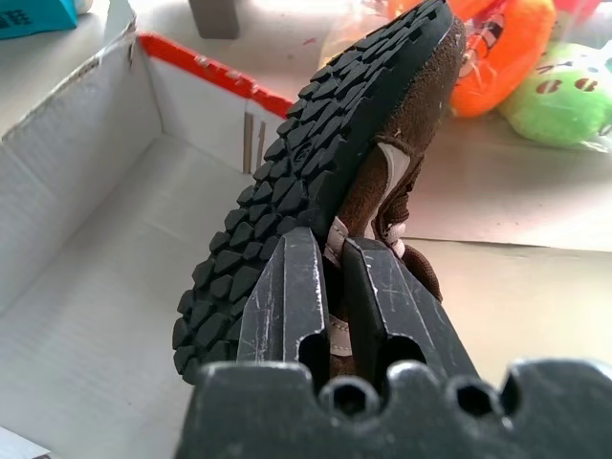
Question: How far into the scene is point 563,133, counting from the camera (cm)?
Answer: About 27.6 centimeters.

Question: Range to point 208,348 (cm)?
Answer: About 10.8 centimeters.

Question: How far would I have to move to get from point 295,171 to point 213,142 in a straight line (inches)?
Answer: About 6.4 inches.

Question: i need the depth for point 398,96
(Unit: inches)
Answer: About 4.3 inches.

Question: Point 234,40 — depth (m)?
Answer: About 0.359 meters.

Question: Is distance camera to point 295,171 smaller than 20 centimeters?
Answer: Yep.

